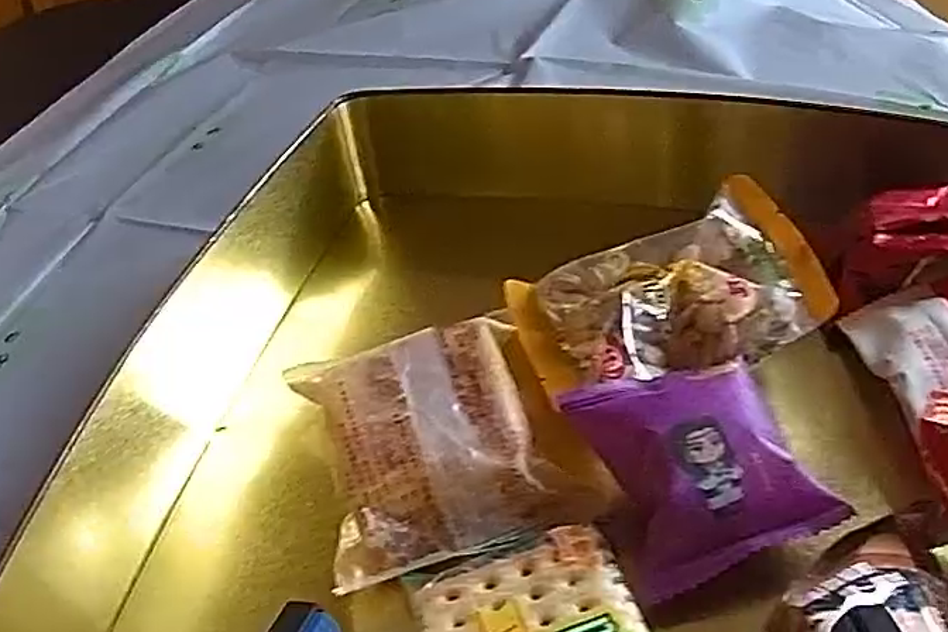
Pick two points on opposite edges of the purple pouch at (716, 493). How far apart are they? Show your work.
Physical size ≈ 5.2 cm
Edge pixels: (664, 376), (745, 557)
Size in the image = √((745 - 664)² + (557 - 376)²) = 198 px
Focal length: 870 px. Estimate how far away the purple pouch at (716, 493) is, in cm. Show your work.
Depth = focal length × physical size / size in the image = 870 × 5.2 / 198 = 22.8 cm
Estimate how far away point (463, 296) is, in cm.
31.1
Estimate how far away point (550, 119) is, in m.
0.325
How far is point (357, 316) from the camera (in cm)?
30.6
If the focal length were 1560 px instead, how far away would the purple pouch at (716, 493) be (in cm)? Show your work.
Depth = focal length × physical size / size in the image = 1560 × 5.2 / 198 = 41.0 cm
